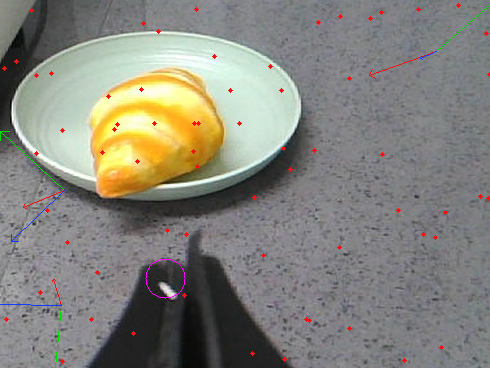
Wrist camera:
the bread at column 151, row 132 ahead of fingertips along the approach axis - 24 cm
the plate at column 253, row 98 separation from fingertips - 36 cm
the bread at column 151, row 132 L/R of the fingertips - left
